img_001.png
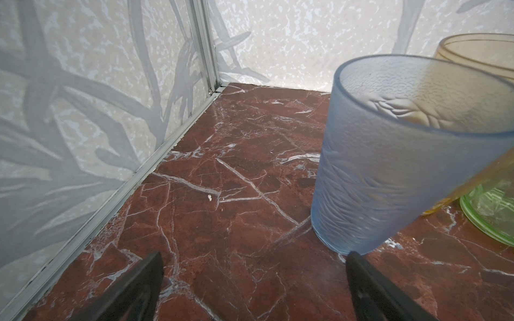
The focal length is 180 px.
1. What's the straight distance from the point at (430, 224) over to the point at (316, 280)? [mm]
134 millimeters
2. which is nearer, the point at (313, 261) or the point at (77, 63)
the point at (313, 261)
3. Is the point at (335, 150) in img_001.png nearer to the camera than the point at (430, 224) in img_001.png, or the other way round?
the point at (335, 150) in img_001.png
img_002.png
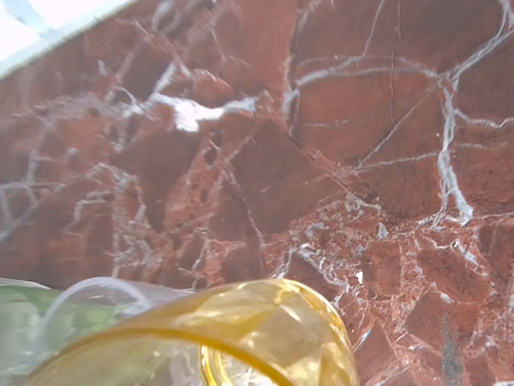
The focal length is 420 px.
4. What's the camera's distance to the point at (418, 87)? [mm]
254 millimeters
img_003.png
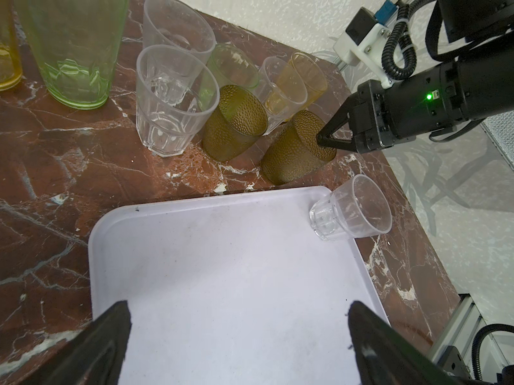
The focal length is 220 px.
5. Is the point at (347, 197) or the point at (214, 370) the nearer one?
the point at (214, 370)
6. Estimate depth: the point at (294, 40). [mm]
630 millimeters
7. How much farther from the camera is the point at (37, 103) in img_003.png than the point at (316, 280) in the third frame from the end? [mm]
51 millimeters
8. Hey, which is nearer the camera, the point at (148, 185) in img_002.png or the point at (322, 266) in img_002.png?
the point at (322, 266) in img_002.png
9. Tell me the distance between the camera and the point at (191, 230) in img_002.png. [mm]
314 millimeters
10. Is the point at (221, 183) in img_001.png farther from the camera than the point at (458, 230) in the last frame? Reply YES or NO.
NO
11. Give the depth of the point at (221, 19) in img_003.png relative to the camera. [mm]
495 millimeters
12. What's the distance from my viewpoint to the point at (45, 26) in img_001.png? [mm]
191 millimeters
